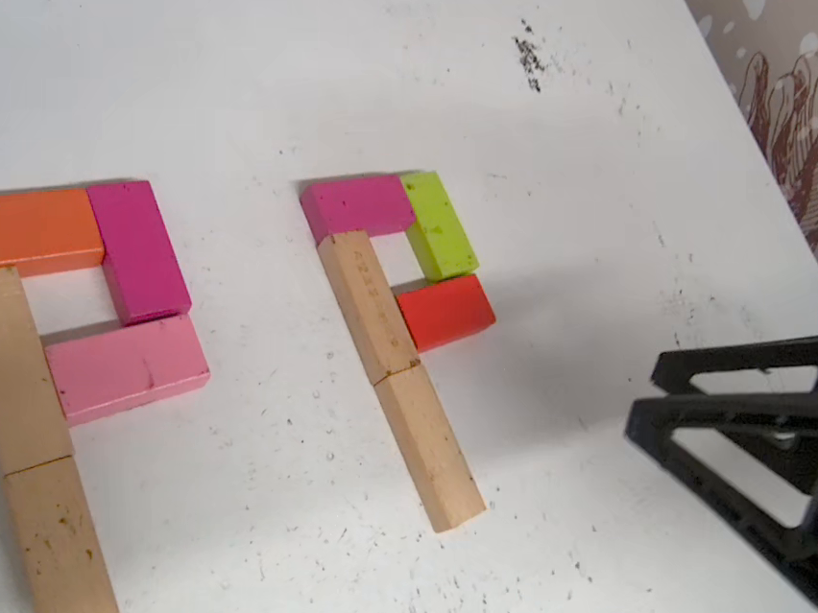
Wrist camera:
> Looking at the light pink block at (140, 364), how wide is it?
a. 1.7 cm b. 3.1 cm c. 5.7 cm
b
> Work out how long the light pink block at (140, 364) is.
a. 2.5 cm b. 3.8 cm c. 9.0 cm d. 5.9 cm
d
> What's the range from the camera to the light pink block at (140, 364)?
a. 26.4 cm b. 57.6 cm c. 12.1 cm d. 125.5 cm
a
